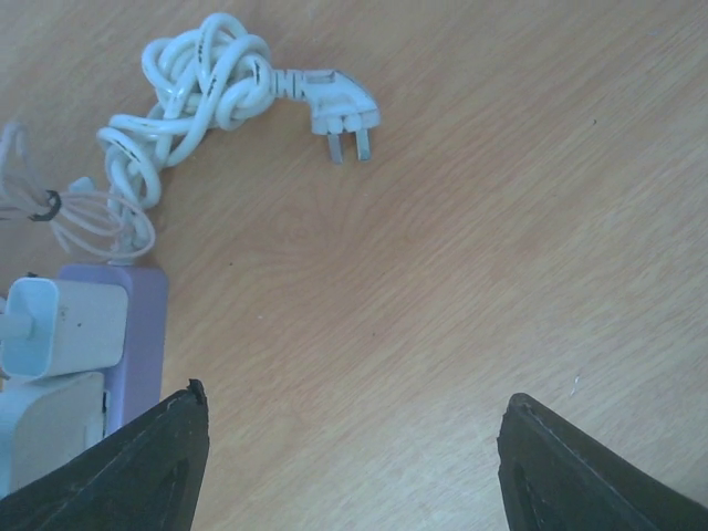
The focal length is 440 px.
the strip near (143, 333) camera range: 228 mm.
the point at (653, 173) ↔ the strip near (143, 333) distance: 265 mm.
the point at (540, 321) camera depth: 210 mm.
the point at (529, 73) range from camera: 216 mm.
